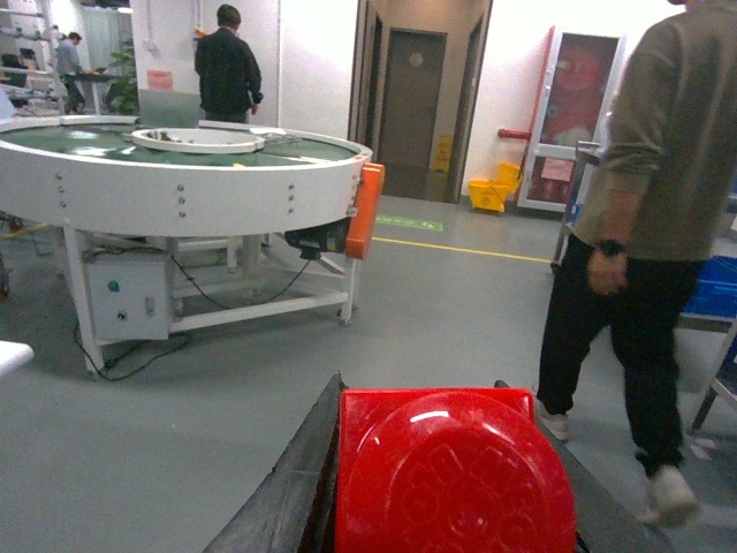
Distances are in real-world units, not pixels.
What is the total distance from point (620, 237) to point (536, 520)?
125.9 cm

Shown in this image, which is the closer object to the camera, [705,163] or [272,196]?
[705,163]

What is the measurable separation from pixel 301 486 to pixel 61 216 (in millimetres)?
1783

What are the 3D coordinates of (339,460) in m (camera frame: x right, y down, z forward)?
(-0.006, 0.031, 0.082)

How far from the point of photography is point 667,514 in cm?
135.8

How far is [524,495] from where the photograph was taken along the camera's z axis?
0.061 m

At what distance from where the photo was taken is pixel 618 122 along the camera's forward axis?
45.45 inches

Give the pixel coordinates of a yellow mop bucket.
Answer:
[498,186]

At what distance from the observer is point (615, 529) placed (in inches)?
2.47

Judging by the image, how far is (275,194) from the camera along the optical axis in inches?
65.51

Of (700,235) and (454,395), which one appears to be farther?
(700,235)

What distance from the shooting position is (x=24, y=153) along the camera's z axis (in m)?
1.471

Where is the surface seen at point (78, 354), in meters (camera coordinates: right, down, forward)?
(-1.222, 0.276, 1.902)

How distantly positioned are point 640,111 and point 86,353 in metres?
1.946

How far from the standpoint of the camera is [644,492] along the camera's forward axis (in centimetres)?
153.8

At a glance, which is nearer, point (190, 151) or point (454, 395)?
point (454, 395)

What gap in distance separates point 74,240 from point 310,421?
1.780 meters

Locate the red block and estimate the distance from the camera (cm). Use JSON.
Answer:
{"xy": [451, 472], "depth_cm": 6.3}

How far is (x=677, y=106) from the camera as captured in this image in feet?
3.633

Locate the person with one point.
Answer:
(645,230)
